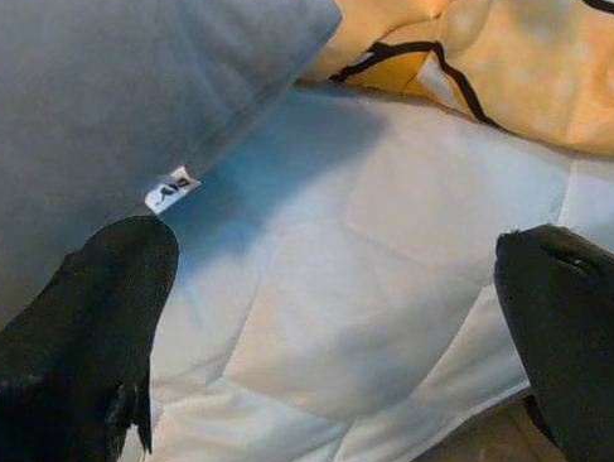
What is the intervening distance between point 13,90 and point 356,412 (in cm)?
24.3

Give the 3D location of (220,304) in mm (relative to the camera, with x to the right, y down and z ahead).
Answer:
(-48, 41, 286)

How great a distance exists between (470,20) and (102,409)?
0.29 m

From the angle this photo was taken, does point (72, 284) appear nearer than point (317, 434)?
Yes

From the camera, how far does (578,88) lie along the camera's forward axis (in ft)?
0.93

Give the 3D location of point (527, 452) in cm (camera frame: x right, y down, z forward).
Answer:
(35.1, 35.3, 84.7)

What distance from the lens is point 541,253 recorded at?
0.09 m

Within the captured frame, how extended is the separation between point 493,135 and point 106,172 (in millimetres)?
215

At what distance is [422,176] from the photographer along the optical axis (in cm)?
30.0

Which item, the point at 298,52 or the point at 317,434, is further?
the point at 317,434

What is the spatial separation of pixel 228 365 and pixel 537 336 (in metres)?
0.22

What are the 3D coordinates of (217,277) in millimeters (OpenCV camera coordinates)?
(-51, 26, 290)

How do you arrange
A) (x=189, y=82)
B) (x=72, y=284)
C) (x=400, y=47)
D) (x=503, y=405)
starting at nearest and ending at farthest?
1. (x=72, y=284)
2. (x=189, y=82)
3. (x=400, y=47)
4. (x=503, y=405)

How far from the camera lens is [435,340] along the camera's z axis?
30.5 cm

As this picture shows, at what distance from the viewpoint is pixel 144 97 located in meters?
0.19

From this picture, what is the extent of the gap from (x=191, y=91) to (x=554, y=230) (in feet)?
0.49

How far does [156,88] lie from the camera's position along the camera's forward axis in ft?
0.64

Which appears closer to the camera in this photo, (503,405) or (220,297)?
(220,297)

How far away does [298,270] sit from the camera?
0.29 metres

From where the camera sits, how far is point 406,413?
12.86 inches

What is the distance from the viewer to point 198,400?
11.05 inches

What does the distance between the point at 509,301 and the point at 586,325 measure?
0.075ft

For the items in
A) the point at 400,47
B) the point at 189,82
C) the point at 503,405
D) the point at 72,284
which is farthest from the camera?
the point at 503,405
